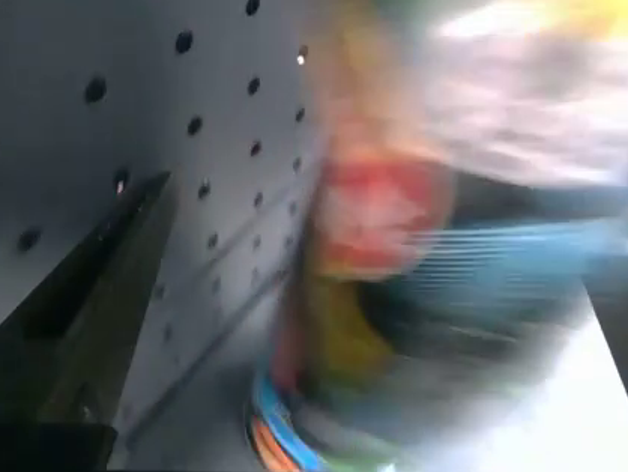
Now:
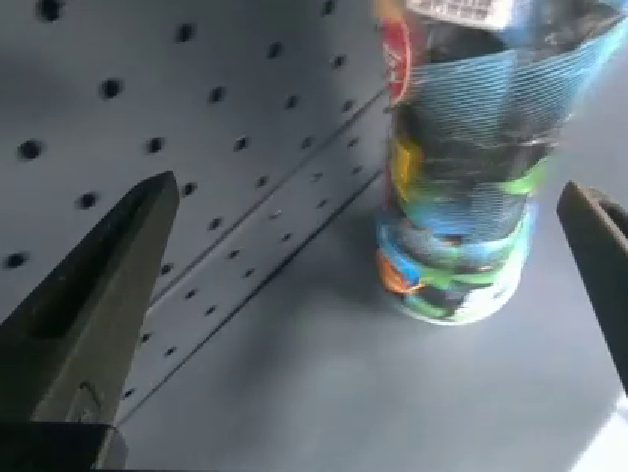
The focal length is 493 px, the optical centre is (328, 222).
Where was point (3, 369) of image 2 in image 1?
on the gripper
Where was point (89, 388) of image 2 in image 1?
on the gripper
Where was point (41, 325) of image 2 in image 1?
on the gripper
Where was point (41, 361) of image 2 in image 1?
on the gripper
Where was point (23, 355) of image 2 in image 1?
on the gripper
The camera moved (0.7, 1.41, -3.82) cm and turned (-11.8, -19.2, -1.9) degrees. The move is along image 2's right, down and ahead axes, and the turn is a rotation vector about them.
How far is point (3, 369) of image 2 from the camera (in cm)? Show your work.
Same point in image 1: it moves with the camera, so can't triangulate
Depth ~ 7.2 cm
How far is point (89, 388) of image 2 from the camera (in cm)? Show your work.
Same point in image 1: it moves with the camera, so can't triangulate
Depth ~ 8.2 cm
